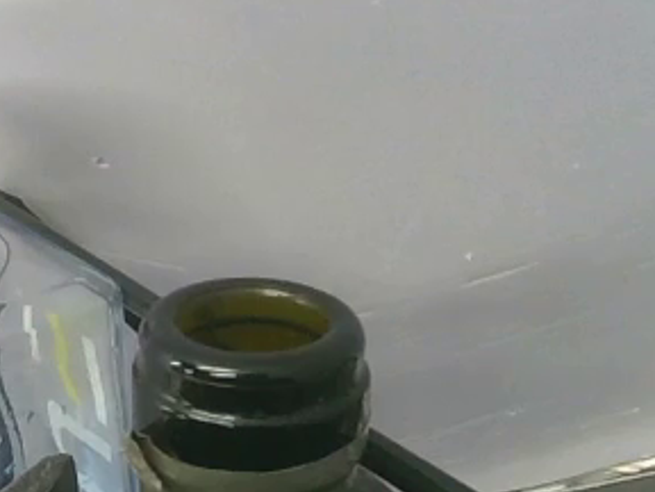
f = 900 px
### For this photo, is point (101, 178) or point (647, 251) closer to the camera?
point (101, 178)

### Would you say point (260, 235) or point (35, 429) is farther from the camera?
point (260, 235)

### What's the camera's distance to point (558, 436)?
approximately 303 mm

### point (565, 449) or point (342, 37) nearer to camera
point (342, 37)

